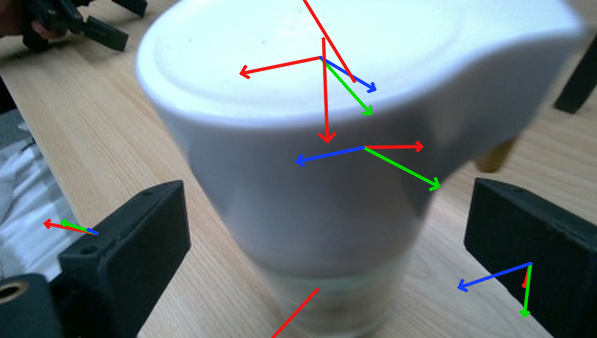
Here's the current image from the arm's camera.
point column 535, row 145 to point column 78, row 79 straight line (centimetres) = 40.6
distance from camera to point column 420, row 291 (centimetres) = 13.2
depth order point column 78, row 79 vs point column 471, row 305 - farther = point column 78, row 79
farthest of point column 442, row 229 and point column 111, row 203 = point column 111, row 203
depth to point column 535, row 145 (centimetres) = 17.2
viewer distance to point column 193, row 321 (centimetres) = 13.9
